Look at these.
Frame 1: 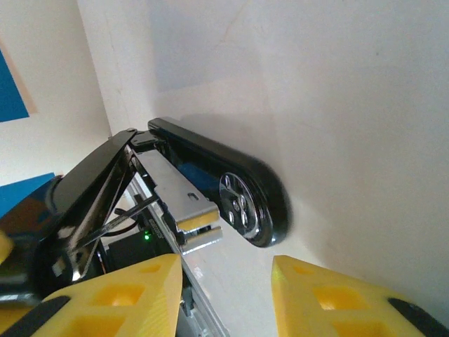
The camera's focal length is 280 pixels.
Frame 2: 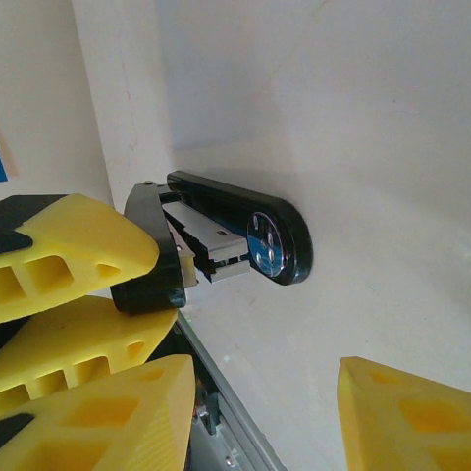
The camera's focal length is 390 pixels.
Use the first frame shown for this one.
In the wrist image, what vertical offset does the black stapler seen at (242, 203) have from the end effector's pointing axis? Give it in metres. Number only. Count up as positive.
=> +0.014
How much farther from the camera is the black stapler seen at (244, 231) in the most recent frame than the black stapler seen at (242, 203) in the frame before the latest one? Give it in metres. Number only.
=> 0.070
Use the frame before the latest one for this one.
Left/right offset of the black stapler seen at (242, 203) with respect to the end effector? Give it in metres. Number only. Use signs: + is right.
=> +0.006
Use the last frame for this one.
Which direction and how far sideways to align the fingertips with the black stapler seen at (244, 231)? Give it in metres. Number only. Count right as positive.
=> -0.010
